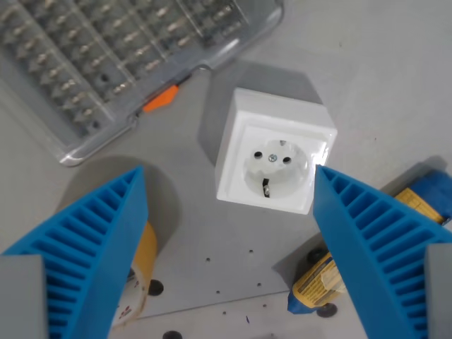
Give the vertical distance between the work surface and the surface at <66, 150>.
0.8 in
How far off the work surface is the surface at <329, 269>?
1.0 in
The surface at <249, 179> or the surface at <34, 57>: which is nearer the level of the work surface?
the surface at <34, 57>
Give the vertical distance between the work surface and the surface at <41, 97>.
0.7 in
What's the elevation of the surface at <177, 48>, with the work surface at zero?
0.7 in
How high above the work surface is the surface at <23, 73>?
0.6 in
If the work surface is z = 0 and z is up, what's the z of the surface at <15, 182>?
0.0 in
